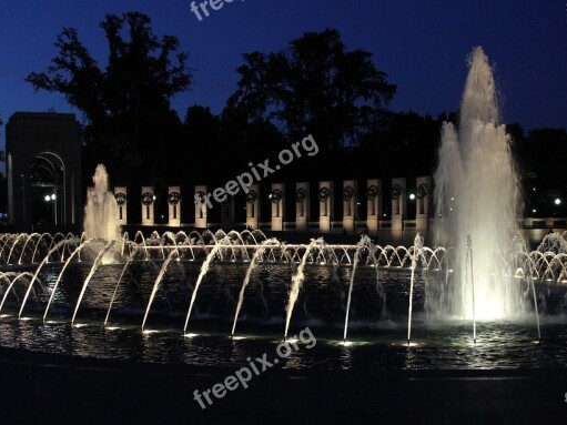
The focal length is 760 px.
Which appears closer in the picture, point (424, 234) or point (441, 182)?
point (441, 182)

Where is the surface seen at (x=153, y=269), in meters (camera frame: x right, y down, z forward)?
(-4.66, 2.03, 27.36)

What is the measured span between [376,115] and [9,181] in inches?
1149

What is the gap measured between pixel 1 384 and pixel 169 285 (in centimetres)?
1186

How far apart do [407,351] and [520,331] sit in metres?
2.64

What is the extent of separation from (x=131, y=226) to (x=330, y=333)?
34396 millimetres

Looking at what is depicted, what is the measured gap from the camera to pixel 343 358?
1033 cm

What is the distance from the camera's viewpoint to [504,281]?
15.7 metres

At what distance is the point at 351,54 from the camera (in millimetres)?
60137

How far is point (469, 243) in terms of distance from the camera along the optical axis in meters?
15.1

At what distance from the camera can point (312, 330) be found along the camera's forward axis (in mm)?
12712

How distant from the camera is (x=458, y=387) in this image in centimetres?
810

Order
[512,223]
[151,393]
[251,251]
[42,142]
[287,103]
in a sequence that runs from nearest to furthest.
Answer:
1. [151,393]
2. [512,223]
3. [251,251]
4. [42,142]
5. [287,103]

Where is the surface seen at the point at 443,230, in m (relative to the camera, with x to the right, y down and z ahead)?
(8.76, 0.97, 41.80)

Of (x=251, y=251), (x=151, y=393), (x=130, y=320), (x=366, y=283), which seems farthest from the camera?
(x=251, y=251)

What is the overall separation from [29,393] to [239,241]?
3326 cm

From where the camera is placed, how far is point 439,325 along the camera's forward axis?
13.0m

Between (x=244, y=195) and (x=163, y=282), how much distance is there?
135 ft

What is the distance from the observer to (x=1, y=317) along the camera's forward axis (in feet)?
47.5

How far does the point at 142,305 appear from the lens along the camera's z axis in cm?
1599

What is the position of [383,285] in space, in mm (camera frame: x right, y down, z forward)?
(2659, 1950, 20303)

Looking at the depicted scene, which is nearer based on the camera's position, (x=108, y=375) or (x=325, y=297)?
(x=108, y=375)

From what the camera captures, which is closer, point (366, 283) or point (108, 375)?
point (108, 375)
